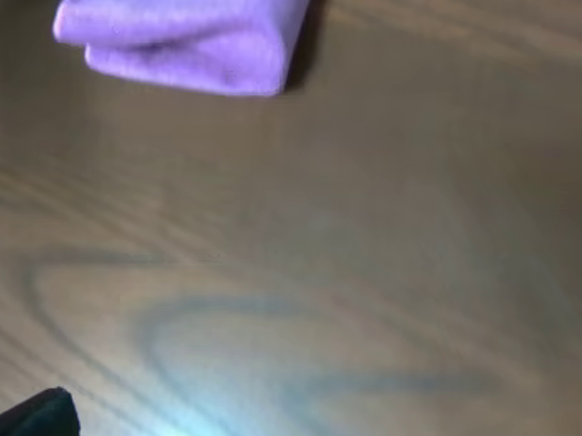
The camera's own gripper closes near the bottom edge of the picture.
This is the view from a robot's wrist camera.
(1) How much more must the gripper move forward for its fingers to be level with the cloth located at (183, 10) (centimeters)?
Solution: 26.0 cm or so.
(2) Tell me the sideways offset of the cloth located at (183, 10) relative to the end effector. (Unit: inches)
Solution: 3.3 in left.
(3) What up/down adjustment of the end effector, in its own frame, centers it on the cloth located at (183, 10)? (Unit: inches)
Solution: Shift 2.3 in up.
